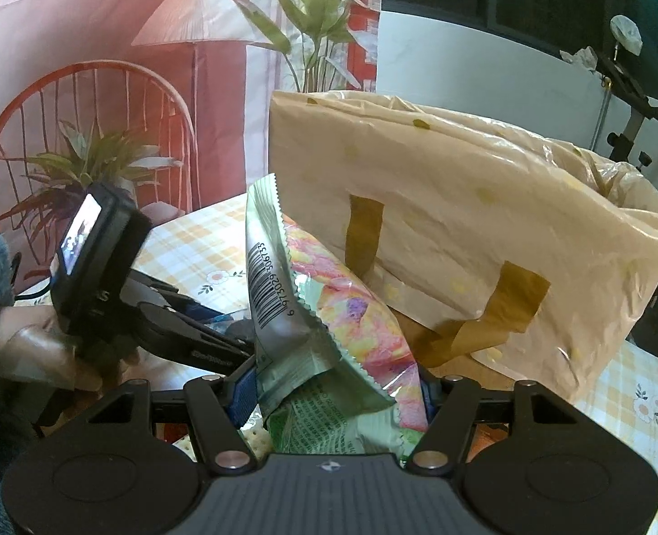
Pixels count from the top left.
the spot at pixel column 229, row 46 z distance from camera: 497 millimeters
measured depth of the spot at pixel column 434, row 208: 176 millimeters
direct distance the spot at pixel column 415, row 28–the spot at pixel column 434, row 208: 1097 millimeters
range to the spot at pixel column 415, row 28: 910 millimeters
